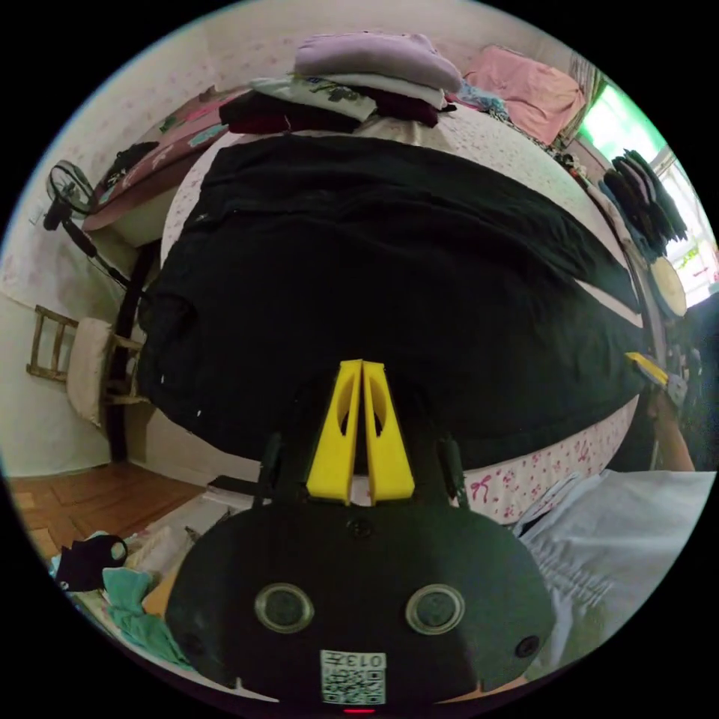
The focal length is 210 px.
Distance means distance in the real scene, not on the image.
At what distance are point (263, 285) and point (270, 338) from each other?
5.4 centimetres

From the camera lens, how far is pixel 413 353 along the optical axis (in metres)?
0.188

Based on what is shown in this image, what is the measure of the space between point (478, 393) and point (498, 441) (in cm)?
6.4

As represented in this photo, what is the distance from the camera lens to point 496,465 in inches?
7.69

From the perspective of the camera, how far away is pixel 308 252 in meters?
0.187

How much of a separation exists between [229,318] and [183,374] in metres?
0.077

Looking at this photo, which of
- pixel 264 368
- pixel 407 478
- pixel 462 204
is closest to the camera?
pixel 407 478

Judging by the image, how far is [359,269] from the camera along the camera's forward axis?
18.9 cm

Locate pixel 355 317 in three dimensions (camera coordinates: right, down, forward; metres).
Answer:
(-0.007, -0.043, 0.186)

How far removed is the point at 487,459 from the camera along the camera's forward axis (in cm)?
19.1

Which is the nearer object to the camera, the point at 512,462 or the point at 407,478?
the point at 407,478

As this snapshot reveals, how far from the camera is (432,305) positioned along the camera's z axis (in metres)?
0.192

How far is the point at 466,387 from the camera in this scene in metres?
0.189

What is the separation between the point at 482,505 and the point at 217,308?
1.176ft

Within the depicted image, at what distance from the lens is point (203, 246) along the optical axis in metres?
0.184

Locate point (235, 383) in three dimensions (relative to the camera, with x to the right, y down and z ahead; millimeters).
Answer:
(-118, 17, 173)

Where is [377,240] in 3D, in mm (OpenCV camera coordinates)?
(15, -126, 191)

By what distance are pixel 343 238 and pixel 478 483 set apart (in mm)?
299

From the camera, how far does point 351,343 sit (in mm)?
184

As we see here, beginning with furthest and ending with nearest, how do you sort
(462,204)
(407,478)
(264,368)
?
(462,204) > (264,368) > (407,478)

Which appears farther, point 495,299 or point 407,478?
point 495,299

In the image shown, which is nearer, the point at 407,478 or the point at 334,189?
the point at 407,478

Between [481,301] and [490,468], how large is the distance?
0.185 m
